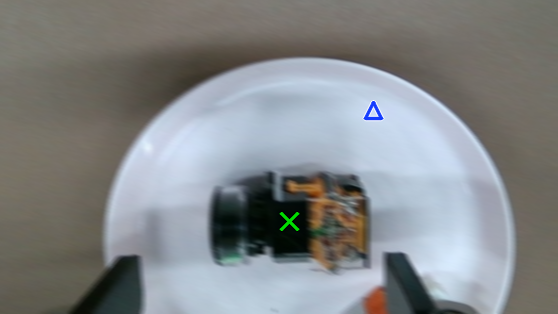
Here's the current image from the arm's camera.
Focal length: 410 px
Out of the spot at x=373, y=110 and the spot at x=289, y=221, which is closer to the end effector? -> spot at x=289, y=221
